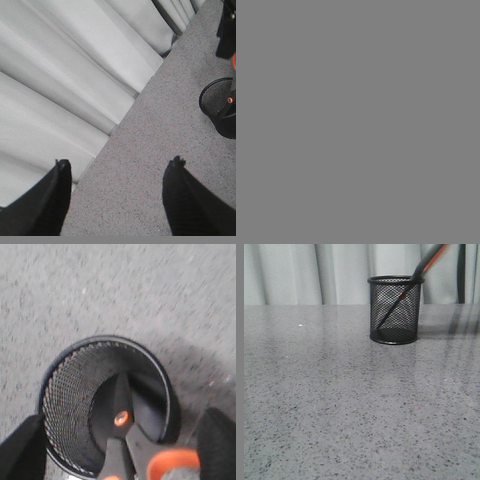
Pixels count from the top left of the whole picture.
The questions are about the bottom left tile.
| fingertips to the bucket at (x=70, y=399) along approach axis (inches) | 5.4 |
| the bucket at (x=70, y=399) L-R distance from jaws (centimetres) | 3.9 left |
